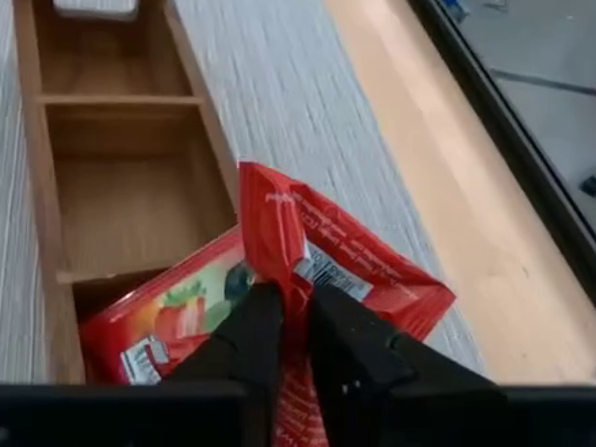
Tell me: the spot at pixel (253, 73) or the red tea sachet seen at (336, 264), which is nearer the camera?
Going with the red tea sachet seen at (336, 264).
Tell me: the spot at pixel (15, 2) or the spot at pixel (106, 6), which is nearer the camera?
Going with the spot at pixel (15, 2).
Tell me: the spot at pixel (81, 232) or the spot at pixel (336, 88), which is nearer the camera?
Going with the spot at pixel (81, 232).
